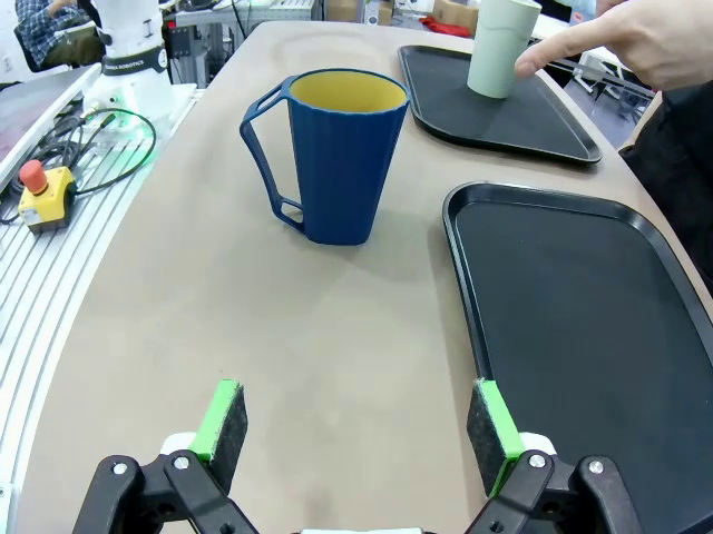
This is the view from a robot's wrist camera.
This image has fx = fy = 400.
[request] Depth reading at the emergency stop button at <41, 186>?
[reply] 0.432 meters
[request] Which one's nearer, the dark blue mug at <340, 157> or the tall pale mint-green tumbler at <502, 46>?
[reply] The dark blue mug
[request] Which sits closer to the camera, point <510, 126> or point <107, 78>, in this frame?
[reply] Point <510, 126>
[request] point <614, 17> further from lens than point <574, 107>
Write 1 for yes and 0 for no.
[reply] 0
